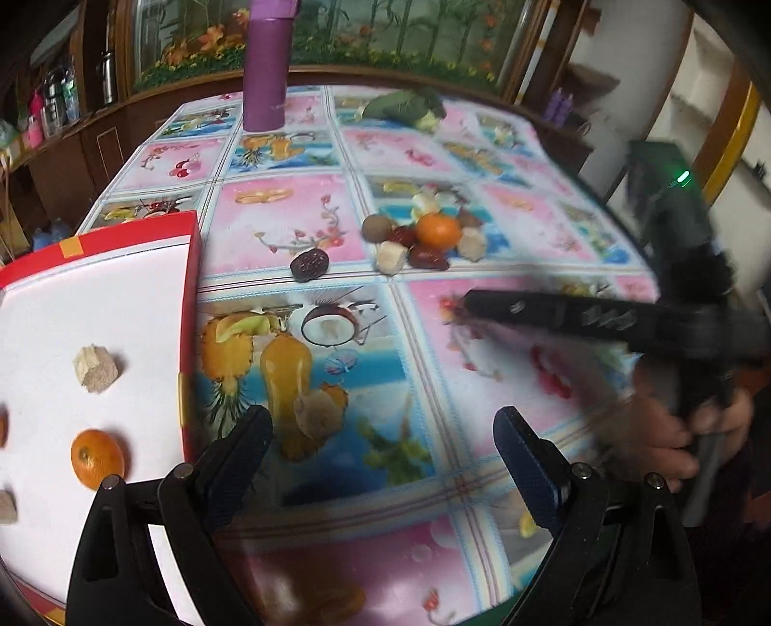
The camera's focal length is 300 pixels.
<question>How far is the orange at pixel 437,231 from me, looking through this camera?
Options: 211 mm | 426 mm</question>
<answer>211 mm</answer>
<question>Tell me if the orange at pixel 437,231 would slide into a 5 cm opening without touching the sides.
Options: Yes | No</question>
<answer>Yes</answer>
